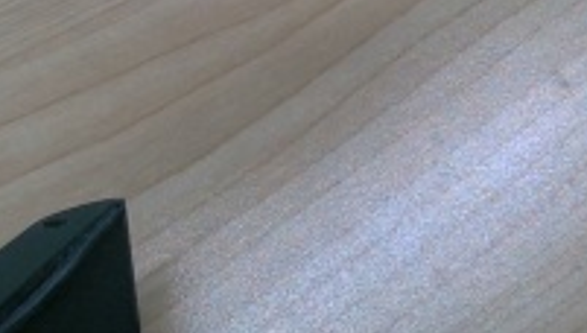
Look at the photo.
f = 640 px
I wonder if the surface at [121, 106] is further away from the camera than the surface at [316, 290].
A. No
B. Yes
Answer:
B.
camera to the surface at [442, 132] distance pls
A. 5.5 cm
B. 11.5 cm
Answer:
B.
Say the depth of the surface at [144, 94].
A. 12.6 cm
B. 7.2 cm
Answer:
A.
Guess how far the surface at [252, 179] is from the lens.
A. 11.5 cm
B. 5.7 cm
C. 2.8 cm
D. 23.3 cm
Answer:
A.
